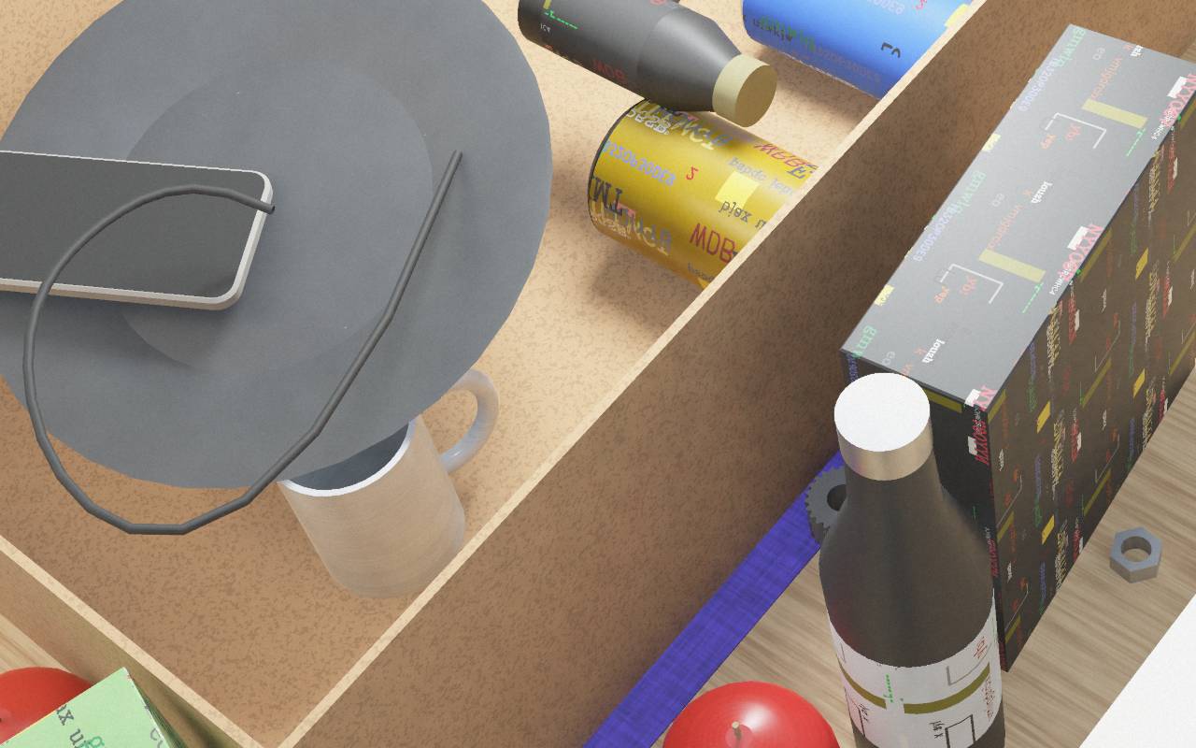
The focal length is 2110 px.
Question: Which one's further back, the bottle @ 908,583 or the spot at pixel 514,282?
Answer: spot at pixel 514,282

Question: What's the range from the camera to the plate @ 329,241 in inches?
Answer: 36.5

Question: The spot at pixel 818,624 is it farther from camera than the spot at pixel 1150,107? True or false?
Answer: true

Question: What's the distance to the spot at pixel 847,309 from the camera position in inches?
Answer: 34.6

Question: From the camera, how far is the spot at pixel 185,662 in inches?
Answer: 36.9

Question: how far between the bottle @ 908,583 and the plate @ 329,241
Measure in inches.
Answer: 13.2

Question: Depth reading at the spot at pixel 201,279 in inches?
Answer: 35.9

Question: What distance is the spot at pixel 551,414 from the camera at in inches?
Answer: 38.5

